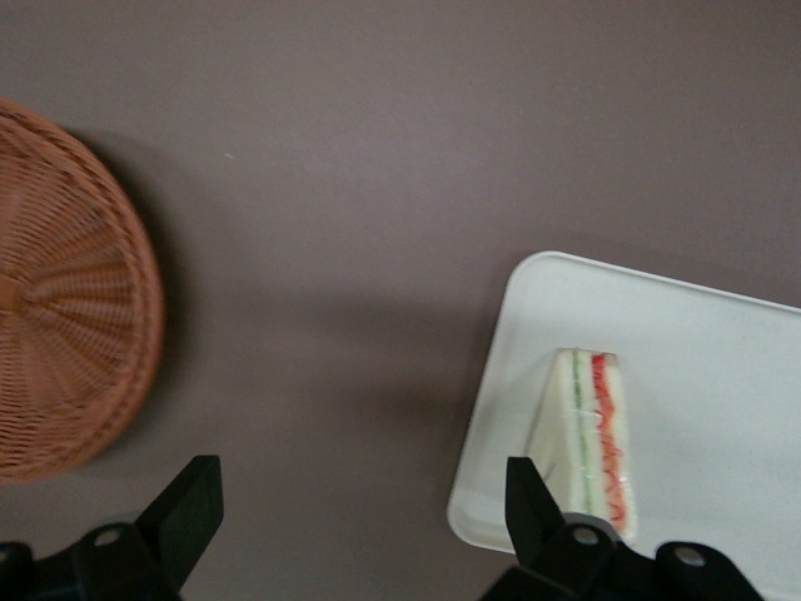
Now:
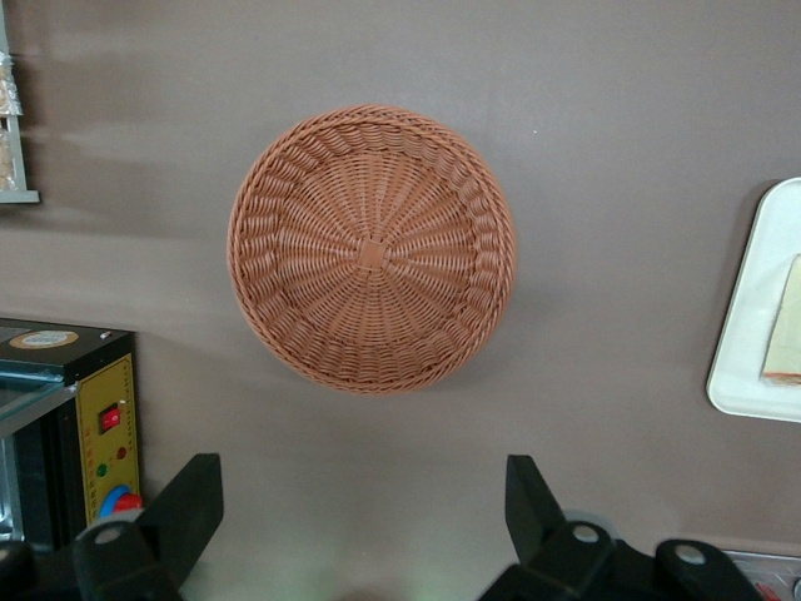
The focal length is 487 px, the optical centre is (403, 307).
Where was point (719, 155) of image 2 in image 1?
[461, 211]
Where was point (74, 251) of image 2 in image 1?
out of view
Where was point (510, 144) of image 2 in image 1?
[195, 167]
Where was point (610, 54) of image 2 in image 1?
[322, 66]
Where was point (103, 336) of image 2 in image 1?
out of view
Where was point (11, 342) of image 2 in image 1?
out of view
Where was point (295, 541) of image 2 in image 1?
out of view
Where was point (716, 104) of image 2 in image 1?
[457, 146]
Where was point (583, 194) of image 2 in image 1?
[290, 242]
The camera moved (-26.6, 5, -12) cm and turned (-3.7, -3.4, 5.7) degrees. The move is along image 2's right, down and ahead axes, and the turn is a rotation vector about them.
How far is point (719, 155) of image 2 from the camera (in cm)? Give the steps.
In image 1: (461, 211)
Lens distortion: small
With the camera's turn undone = (461, 211) rotated by (3.7, 3.4, -5.7) degrees = (480, 170)
Parallax in x = 480 − 719 = -239 px
Pixels from centre = 480 − 403 = 77 px
Depth = (focal length × move right − pixels from centre × move ahead) ÷ parallax = (487 × (-26.6) − 77 × (-12)) ÷ (-239) = (-12954.2 − (-924)) ÷ (-239) = -12030.2 ÷ (-239) = 50.3 cm
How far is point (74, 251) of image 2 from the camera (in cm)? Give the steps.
In image 1: out of view, so can't triangulate
Estimated depth ≈ 56.4 cm
